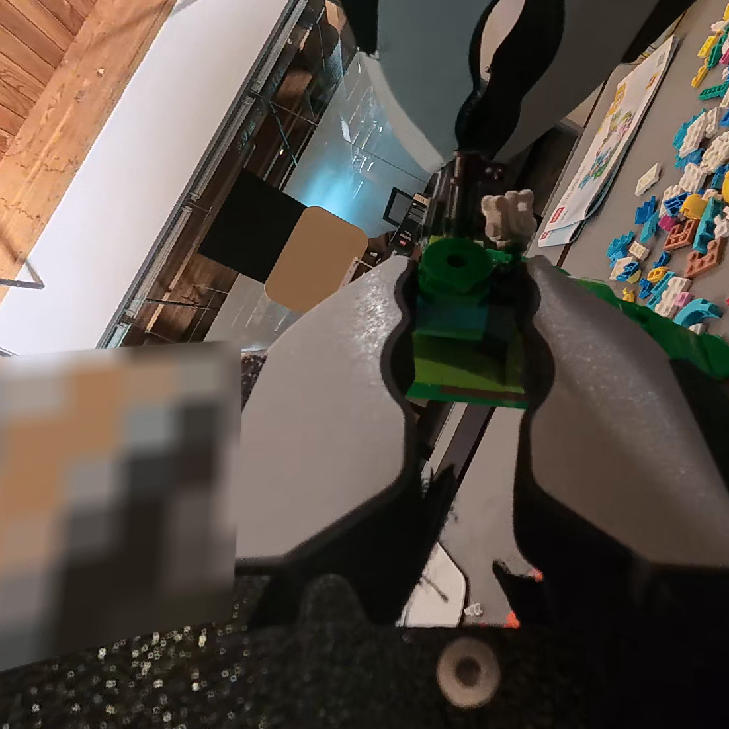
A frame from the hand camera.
Q1. How distant is the spot at (448, 137) from the spot at (563, 25)?
[A] 1.5 inches
[B] 3.0 inches
[C] 2.1 inches
A1. [A]

Q2. How distant is the spot at (692, 10) from the spot at (464, 333)?
[A] 21.2 inches
[B] 11.1 inches
A2. [A]

Q3. How distant is the spot at (338, 77) from the spot at (487, 343)?
[A] 284.8 inches
[B] 172.8 inches
A3. [B]

Q4. From where this photo was taken, how far away is the spot at (692, 10)?
[A] 28.6 inches
[B] 48.7 inches
[C] 16.8 inches
[D] 9.9 inches
A4. [C]

Q5. How far from the camera would you say the spot at (464, 333) is?
[A] 4.8 inches
[B] 2.6 inches
A5. [A]

Q6. Which is farther from the spot the photo was taken from, the spot at (338, 77) or the spot at (448, 137)?
[A] the spot at (338, 77)
[B] the spot at (448, 137)
A6. [A]

Q7. Can you tell me which is farther away, the spot at (563, 25) or the spot at (260, 275)?
[A] the spot at (260, 275)
[B] the spot at (563, 25)
A7. [A]

